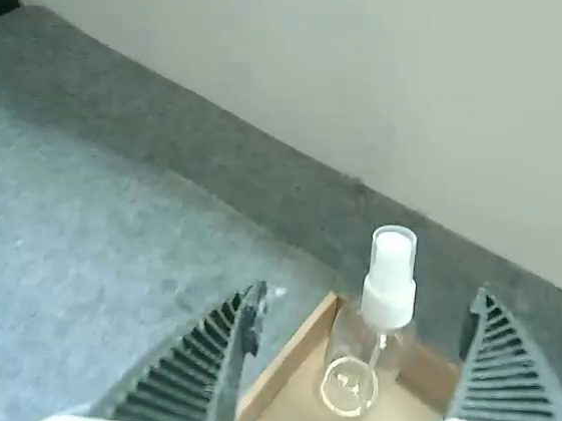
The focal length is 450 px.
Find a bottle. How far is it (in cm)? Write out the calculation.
Pixel: (373, 336)
Edges: (342, 308), (415, 341)
Size in the image = sqrt((415 - 342)^2 + (341 - 308)^2) = 80 px
True size ≈ 3.8 cm
Depth = focal length * true size / size in the image = 450 * 3.8 / 80 = 21.4 cm
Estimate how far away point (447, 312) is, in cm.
32.8
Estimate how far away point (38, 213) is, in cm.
35.2
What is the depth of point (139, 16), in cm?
44.0
